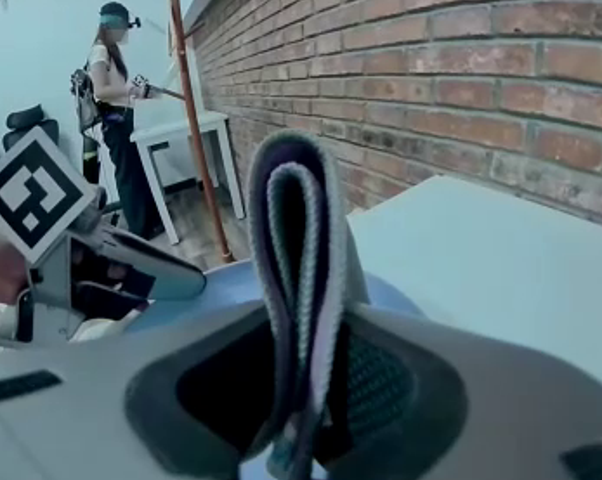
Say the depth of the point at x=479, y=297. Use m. 0.243
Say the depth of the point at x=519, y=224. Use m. 0.311
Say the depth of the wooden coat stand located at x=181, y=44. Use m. 0.640
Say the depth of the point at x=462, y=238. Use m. 0.315
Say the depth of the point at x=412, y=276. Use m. 0.282
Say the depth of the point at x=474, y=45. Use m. 0.291
